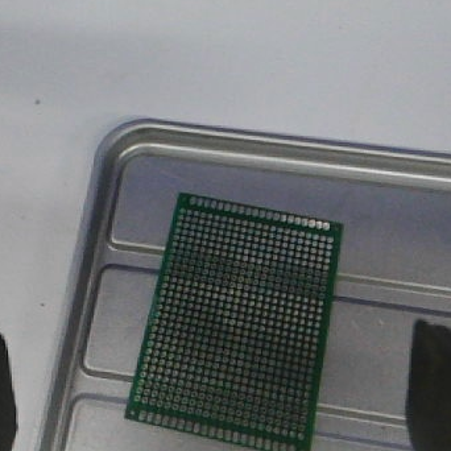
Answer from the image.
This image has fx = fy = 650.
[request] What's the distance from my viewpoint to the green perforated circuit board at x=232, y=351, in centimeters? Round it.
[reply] I'd say 22 cm.
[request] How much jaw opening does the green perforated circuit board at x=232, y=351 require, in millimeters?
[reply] Looks like 59 mm.
